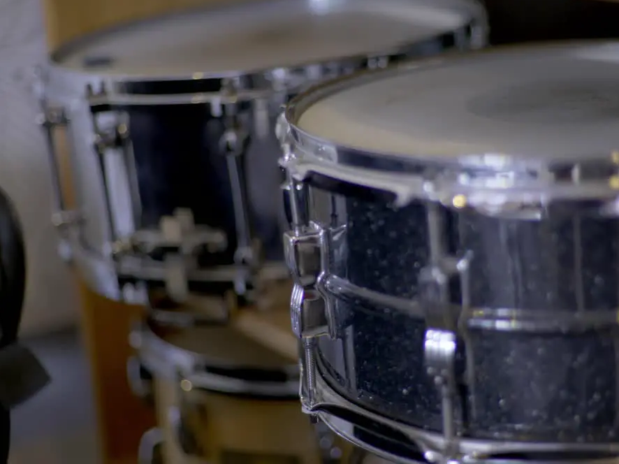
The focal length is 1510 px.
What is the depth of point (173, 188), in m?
1.219
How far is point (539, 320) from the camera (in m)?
0.893
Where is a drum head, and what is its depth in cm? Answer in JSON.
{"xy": [272, 33], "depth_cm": 137.6}
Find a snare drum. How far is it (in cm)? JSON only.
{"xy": [214, 126], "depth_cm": 119.2}
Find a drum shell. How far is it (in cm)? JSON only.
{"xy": [515, 330], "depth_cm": 89.9}
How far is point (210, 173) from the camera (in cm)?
120.5
